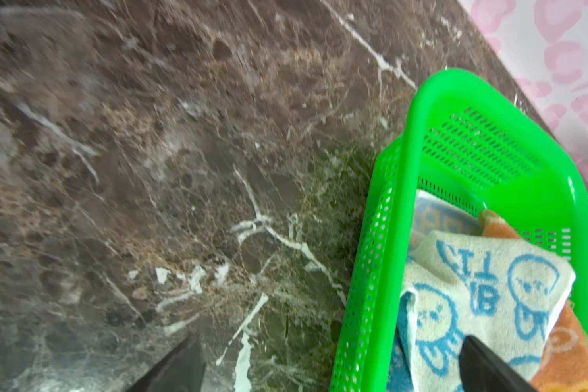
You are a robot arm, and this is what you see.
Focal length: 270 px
I'd like the distance from the camera to the green basket at (472, 153). [m] Round it. Answer: 0.29 metres
Where is the green basket at (472, 153) left-right relative to the gripper fingers, and how far? [m] Round it. Answer: 0.16 metres to the right
